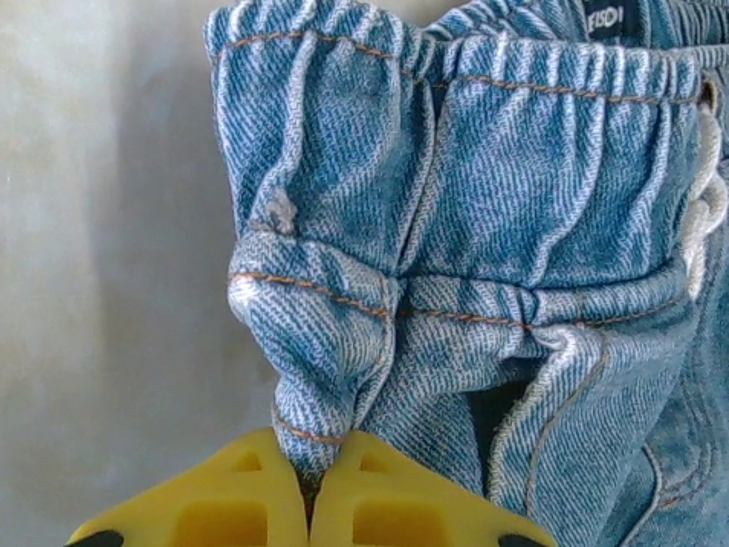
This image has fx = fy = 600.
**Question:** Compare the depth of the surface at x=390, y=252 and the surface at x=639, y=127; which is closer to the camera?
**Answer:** the surface at x=390, y=252

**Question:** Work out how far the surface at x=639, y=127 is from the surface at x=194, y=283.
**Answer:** about 11.6 cm

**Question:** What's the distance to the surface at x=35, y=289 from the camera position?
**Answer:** about 11.5 cm

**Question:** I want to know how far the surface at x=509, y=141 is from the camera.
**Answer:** about 14.5 cm

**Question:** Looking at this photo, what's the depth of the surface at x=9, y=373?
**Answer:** about 11.4 cm

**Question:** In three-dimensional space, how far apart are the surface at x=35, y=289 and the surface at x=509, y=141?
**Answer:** about 11.0 cm

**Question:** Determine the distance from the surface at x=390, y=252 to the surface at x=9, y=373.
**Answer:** about 8.1 cm

